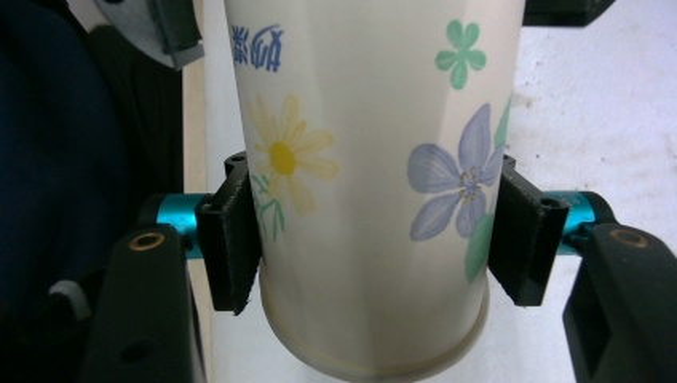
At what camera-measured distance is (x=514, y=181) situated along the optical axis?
0.266 ft

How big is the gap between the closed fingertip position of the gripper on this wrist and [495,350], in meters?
0.115

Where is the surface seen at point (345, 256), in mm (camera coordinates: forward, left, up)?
(64, -1, -12)

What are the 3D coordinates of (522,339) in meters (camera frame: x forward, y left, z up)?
(0.171, -0.092, -0.074)

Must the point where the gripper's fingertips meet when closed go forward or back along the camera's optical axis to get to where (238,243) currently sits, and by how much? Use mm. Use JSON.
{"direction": "back", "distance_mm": 37}

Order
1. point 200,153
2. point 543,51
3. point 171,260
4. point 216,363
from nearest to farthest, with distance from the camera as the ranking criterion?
point 171,260 → point 216,363 → point 200,153 → point 543,51

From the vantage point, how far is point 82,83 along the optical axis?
265mm

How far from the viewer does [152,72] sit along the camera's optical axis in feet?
1.000

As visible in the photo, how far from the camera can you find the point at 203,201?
0.241ft

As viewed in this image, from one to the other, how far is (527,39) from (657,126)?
8.9cm

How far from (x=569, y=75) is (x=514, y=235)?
17.9 centimetres

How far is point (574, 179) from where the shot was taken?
7.49 inches

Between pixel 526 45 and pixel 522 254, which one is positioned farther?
pixel 526 45

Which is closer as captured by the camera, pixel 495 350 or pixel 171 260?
pixel 171 260

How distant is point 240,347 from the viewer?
0.166 m

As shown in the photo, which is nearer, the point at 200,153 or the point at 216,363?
the point at 216,363

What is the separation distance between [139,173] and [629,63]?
0.360m

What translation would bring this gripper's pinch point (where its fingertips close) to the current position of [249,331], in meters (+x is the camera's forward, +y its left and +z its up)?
(0.056, 0.052, -0.062)

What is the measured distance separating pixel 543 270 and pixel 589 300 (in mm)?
10

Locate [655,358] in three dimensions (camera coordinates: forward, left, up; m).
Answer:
(0.045, -0.041, -0.022)

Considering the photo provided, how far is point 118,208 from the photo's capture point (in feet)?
0.860

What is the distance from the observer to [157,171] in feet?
0.977

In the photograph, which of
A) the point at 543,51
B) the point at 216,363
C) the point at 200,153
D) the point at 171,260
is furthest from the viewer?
the point at 543,51

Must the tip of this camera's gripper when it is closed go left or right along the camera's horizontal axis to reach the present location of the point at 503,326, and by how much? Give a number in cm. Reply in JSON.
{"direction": "right", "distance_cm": 7.4}

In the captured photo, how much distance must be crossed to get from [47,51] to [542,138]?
0.345m

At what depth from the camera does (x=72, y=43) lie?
0.276 m

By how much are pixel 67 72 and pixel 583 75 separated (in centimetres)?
35.6
